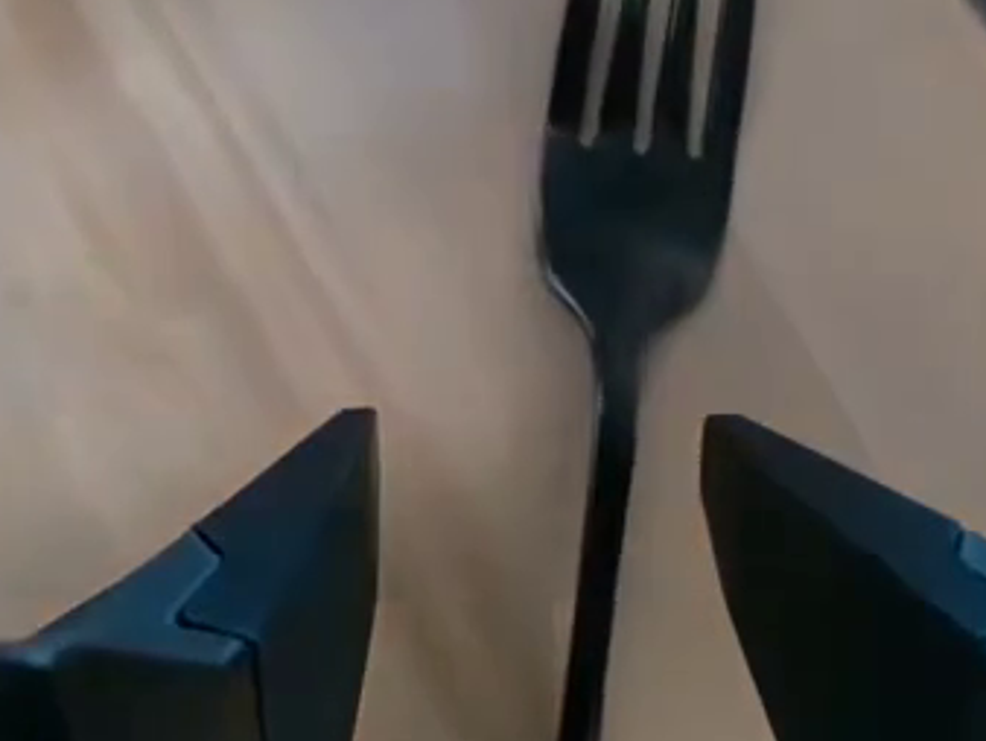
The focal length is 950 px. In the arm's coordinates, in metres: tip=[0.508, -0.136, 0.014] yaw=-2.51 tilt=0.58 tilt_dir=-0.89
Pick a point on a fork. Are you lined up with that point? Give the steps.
Fork: at (637, 188)
Going straight down, the gripper lands at: (560, 452)
Gap right in the image ≈ 0.010 m
Gap up in the image ≈ 0.034 m
Image right, in the arm's axes = (cos(yaw), sin(yaw)) = (cos(-2.51), sin(-2.51)) = (-0.807, -0.590)
Image up, in the arm's axes = (-sin(yaw), cos(yaw)) = (0.590, -0.807)
Move = gap right × image right + gap up × image up = 0.010 × (-0.807, -0.590) + 0.034 × (0.590, -0.807) = (0.012, -0.033) m
Goal = tip + move = (0.508, -0.136) + (0.012, -0.033) = (0.520, -0.169) m
Length of the move = √(0.012² + (-0.033)²) = 0.035 m
Lined up (within 0.02 m)? 0.035 ≥ 0.02, so no
